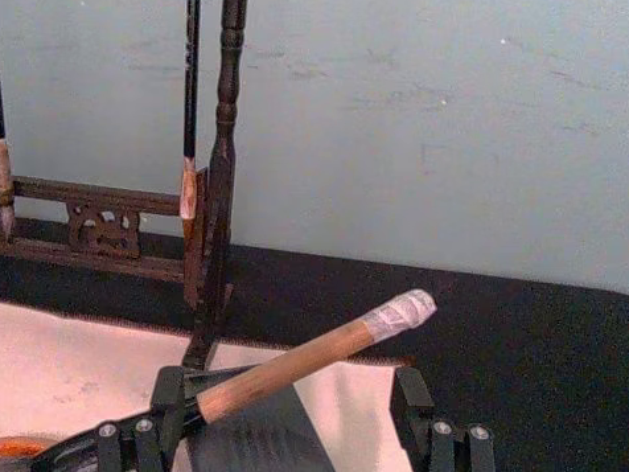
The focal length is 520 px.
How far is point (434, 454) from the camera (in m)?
0.130
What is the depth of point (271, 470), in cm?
21.5
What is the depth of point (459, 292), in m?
0.452
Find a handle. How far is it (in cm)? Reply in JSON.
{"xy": [407, 311], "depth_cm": 23.4}
